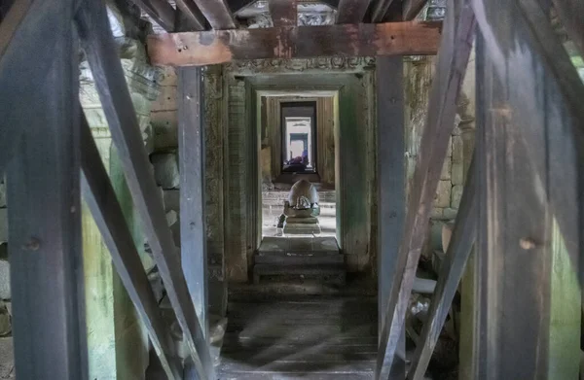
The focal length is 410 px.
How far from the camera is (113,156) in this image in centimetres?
210

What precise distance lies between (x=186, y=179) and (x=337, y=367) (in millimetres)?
1722

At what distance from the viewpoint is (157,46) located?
2109 mm

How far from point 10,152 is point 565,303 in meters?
2.25

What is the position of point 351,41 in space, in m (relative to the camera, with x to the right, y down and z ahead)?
(0.29, -0.73, 2.01)

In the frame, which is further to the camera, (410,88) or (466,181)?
(410,88)

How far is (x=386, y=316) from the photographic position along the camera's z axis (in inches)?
73.3

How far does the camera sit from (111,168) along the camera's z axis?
6.89 ft

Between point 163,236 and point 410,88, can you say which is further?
point 410,88

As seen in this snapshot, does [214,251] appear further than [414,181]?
Yes

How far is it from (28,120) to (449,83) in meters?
0.95

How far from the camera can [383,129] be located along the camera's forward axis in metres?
2.17

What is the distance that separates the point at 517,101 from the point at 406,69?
297 centimetres

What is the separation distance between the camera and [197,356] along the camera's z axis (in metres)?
1.99

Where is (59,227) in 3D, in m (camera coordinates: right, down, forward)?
(-0.47, 0.08, 0.84)

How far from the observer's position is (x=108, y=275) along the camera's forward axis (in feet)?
7.06

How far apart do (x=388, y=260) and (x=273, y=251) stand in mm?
2516

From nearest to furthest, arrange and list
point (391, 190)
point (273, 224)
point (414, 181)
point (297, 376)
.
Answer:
1. point (414, 181)
2. point (391, 190)
3. point (297, 376)
4. point (273, 224)

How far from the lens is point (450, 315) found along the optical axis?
9.45 ft

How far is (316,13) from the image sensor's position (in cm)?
323

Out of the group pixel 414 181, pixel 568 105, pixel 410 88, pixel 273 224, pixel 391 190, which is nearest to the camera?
pixel 568 105

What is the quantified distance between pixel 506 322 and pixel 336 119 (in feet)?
13.7

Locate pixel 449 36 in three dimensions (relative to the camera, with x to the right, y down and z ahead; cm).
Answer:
(39, -38, 102)
